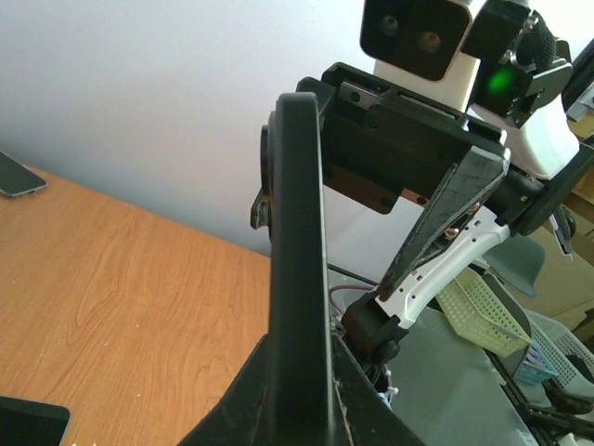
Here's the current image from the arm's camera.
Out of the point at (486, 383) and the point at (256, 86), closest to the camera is the point at (256, 86).
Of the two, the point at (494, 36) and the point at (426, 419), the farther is the point at (426, 419).
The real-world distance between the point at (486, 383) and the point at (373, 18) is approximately 88.0 centimetres.
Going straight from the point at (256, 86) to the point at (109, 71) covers 24.9 centimetres.
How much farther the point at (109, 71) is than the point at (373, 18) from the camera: 46.3 centimetres.
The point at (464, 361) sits 82.6 centimetres from the camera.
